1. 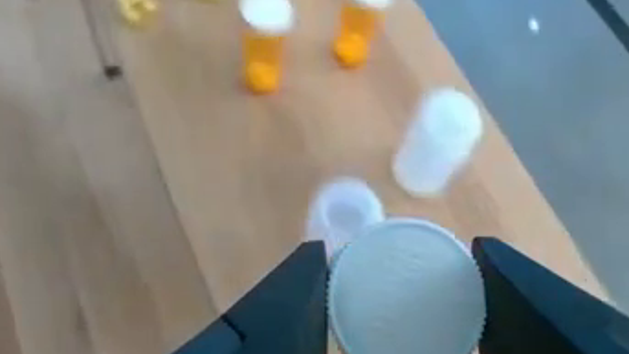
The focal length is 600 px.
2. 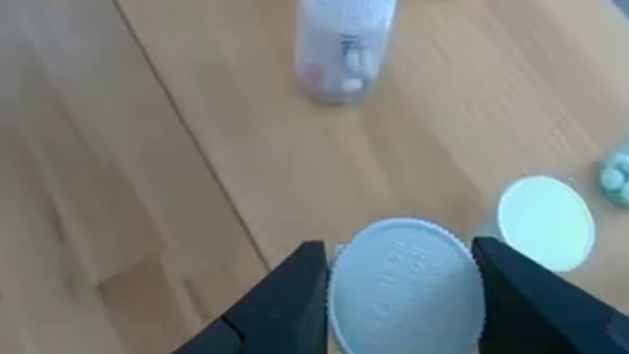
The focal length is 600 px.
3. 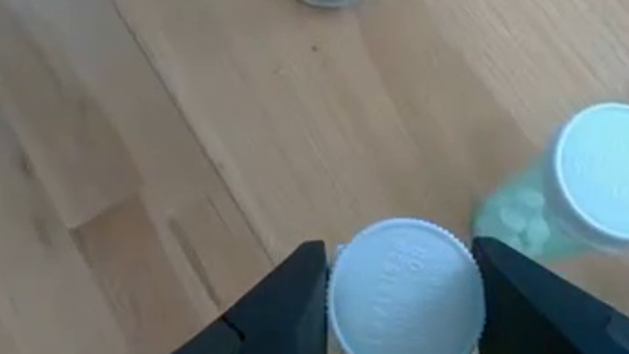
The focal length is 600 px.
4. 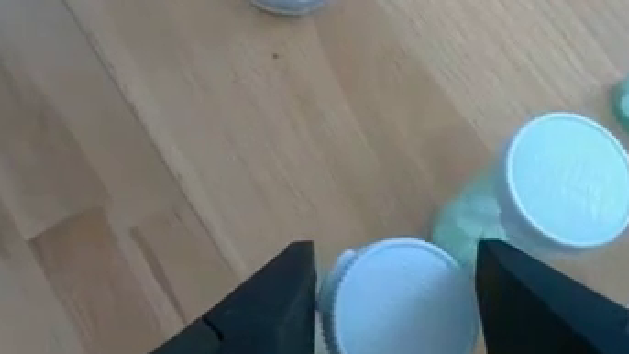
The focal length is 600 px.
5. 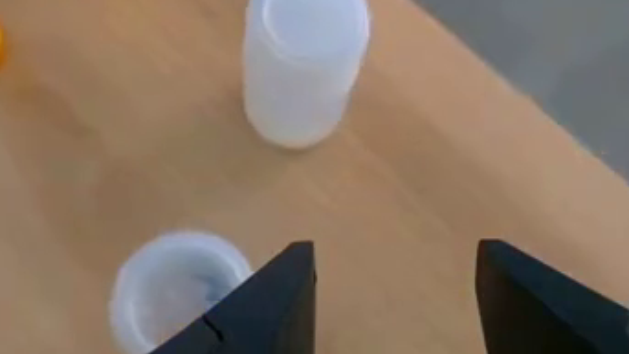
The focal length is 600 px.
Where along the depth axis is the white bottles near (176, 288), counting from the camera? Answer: ~134 mm.
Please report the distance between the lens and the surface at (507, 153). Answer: ~212 mm.
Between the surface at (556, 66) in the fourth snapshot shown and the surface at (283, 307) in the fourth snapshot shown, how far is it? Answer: ~145 mm.
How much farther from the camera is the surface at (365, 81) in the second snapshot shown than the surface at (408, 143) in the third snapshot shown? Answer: 58 mm.
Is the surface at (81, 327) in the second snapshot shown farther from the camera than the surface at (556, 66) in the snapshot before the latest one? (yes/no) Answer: Yes.
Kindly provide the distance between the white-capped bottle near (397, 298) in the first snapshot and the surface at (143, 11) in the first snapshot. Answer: ~315 mm.
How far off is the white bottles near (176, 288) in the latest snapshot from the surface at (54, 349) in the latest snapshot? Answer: ~68 mm.
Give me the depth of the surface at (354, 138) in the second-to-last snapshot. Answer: ~173 mm.
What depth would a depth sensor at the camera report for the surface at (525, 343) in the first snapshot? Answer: ~77 mm.
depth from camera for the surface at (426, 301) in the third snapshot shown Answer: ~98 mm.
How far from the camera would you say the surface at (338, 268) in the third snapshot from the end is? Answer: ~99 mm.
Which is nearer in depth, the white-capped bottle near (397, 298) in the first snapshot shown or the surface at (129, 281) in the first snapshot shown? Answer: The white-capped bottle near (397, 298) in the first snapshot shown.
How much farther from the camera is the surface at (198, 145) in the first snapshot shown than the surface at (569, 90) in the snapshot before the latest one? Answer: 147 mm.
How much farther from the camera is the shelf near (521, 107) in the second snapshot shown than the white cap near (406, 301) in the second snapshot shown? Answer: ~141 mm.
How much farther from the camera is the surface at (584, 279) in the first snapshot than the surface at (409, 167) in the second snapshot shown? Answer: 97 mm.
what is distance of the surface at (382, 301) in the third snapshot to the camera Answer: ~98 mm.
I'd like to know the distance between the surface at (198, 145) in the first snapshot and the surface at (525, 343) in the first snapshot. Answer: ~272 mm.
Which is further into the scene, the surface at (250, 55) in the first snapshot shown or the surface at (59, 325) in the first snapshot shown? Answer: The surface at (59, 325) in the first snapshot shown.
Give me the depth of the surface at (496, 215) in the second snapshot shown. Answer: ~153 mm.
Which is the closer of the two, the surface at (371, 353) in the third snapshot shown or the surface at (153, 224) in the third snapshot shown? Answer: The surface at (371, 353) in the third snapshot shown.
